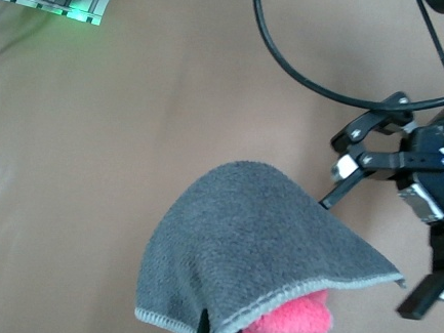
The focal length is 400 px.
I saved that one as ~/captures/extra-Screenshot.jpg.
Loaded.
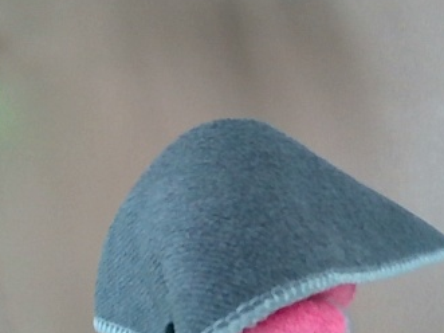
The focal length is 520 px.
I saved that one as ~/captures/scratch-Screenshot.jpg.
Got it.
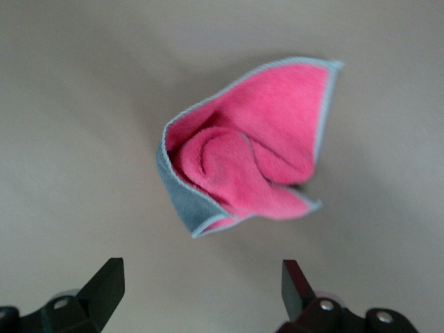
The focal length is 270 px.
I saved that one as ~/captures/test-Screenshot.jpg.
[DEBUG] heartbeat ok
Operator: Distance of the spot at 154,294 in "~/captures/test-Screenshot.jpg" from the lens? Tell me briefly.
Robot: 34.1 cm or so.
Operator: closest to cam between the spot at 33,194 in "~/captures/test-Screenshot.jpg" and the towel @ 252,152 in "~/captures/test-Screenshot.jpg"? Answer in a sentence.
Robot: That would be the towel @ 252,152 in "~/captures/test-Screenshot.jpg".
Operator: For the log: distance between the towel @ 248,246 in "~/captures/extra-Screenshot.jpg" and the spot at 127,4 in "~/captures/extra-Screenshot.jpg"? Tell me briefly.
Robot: Around 55.0 cm.
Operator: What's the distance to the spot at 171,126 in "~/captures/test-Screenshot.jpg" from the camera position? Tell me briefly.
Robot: 19.4 cm, roughly.
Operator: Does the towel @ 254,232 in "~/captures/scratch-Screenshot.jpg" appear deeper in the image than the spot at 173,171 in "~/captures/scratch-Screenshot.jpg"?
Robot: no
